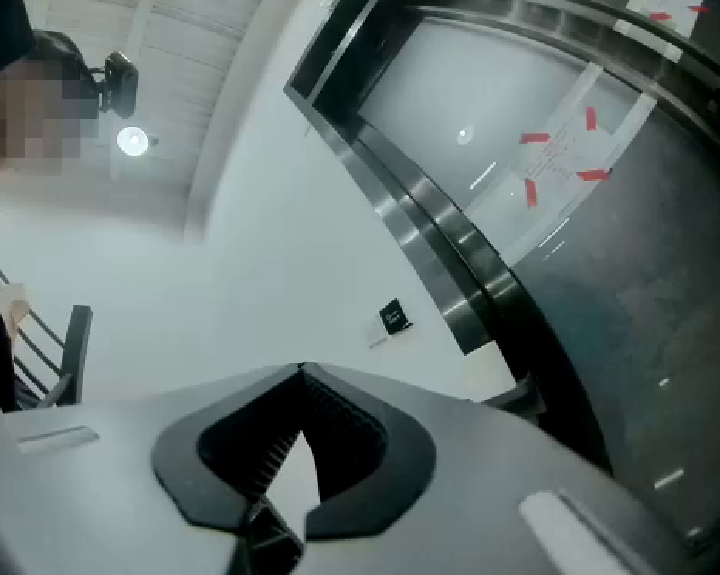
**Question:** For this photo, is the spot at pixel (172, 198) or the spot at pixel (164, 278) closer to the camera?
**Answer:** The spot at pixel (164, 278)

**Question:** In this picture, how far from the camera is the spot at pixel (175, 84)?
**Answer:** 8.0 feet

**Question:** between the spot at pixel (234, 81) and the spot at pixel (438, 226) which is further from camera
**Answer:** The spot at pixel (234, 81)

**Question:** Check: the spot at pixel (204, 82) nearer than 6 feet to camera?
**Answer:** No

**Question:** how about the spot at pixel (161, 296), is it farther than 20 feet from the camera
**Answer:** No

